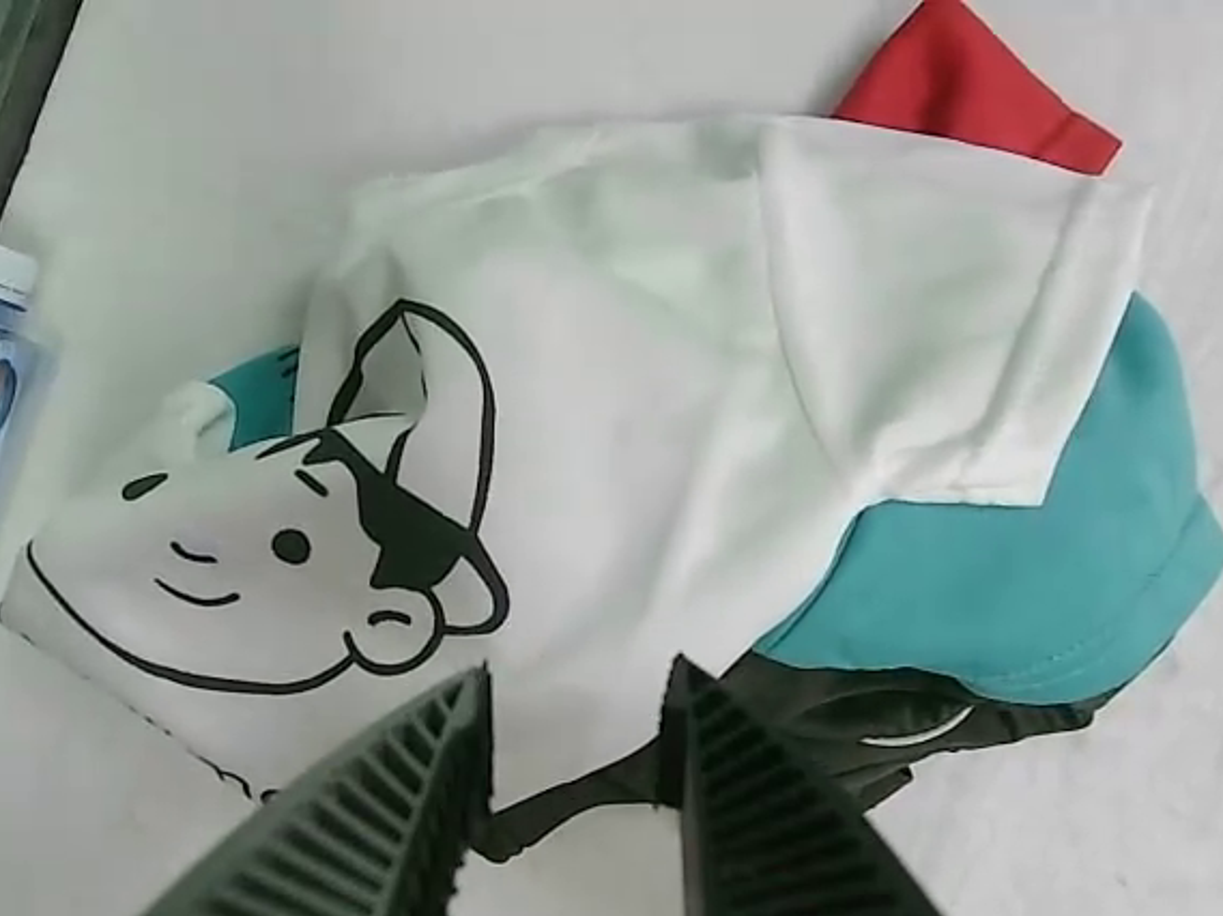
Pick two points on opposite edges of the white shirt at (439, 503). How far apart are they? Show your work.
Real span ≈ 27.0 cm
Edges: (126, 695), (1010, 155)
Span in the image = √((1010 - 126)² + (695 - 155)²) = 1036 px
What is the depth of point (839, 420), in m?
0.216
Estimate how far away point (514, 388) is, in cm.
21.6
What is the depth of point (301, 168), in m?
0.347
